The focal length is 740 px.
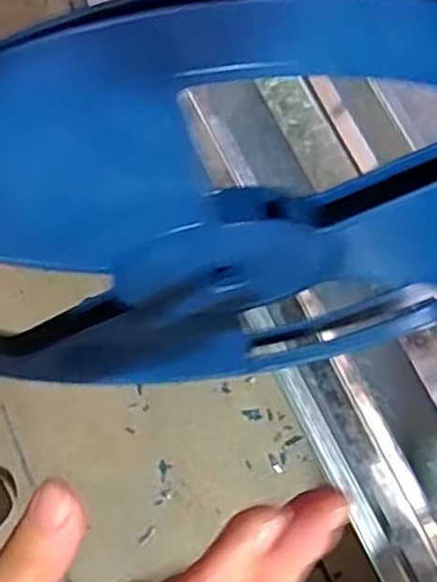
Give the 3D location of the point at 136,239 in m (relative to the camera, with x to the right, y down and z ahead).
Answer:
(-0.032, -0.021, 0.286)

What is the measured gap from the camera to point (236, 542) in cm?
21.2

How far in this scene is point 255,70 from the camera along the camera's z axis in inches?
7.86

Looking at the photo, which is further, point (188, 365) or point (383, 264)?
point (188, 365)

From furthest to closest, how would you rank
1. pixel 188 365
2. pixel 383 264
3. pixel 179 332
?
pixel 188 365 → pixel 179 332 → pixel 383 264

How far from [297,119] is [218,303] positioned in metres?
0.251

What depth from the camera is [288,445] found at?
3.546 feet

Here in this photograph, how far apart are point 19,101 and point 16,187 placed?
4.8 centimetres

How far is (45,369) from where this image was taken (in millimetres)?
412

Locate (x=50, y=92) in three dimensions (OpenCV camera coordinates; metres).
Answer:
(-0.049, -0.058, 0.206)

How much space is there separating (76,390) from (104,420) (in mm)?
61

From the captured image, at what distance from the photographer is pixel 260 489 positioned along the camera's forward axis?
1064mm

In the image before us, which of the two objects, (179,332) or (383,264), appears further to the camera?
(179,332)

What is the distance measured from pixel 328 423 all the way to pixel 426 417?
122 mm

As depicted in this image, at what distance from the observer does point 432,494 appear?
94.5cm

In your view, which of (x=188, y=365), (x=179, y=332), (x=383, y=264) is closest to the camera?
(x=383, y=264)

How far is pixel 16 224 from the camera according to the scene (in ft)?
0.888

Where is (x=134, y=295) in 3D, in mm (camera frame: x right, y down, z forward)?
(-39, 1, 340)

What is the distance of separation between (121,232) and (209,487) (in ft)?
2.796

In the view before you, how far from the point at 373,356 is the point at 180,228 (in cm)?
70.0

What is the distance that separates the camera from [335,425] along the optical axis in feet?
3.009

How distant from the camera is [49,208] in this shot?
0.868ft
